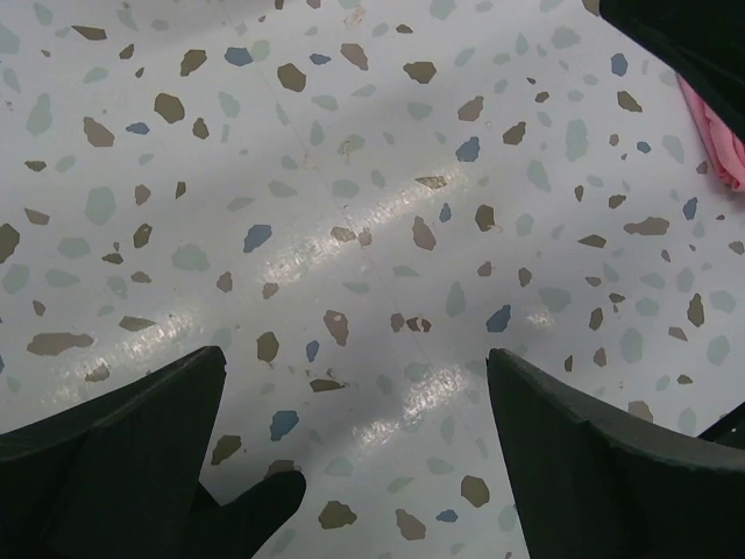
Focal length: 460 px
From the hand's current position, the pink cloth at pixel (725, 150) is to the right.
From the viewpoint of this photo, the pink cloth is 27.9 centimetres away.
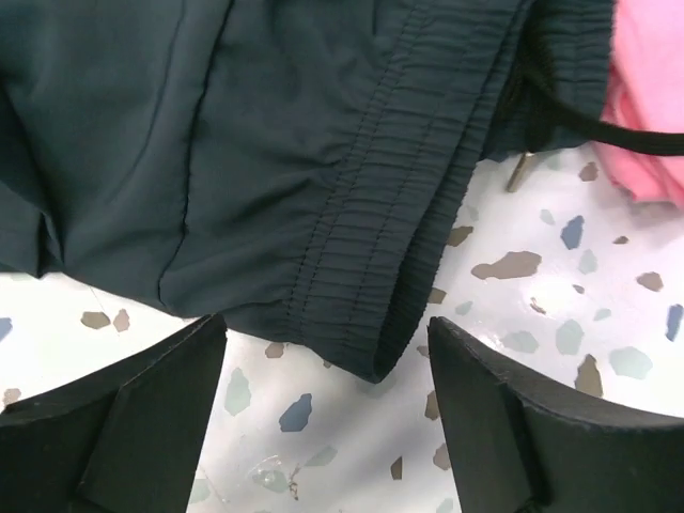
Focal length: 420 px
From the hand's current position, the pink cloth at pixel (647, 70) is to the right.
From the viewpoint of this photo, the pink cloth is 17.0 centimetres away.
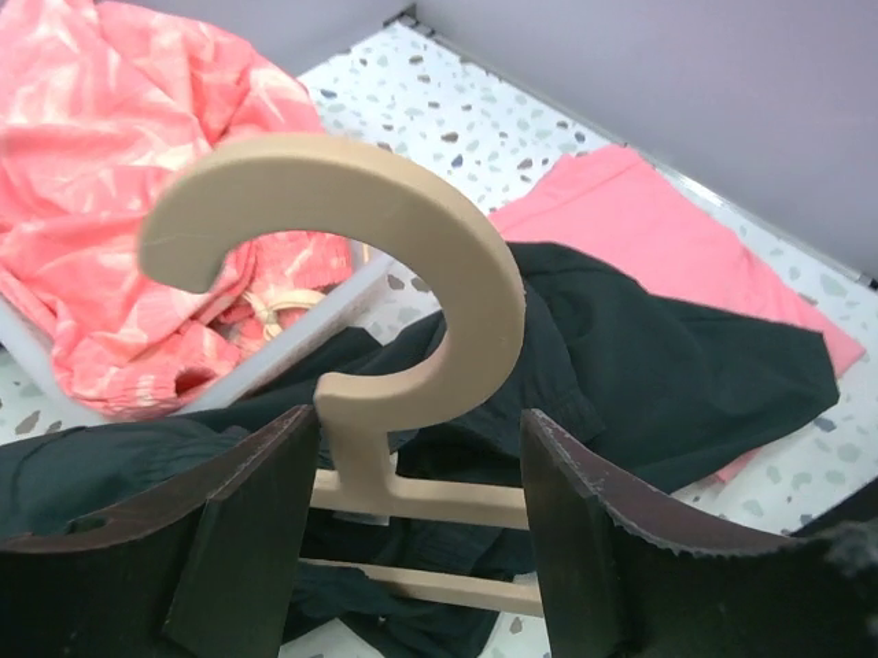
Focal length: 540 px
From the hand's current position, the white basket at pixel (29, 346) is to the left.
From the viewpoint of this photo, the white basket is 32.7 centimetres away.
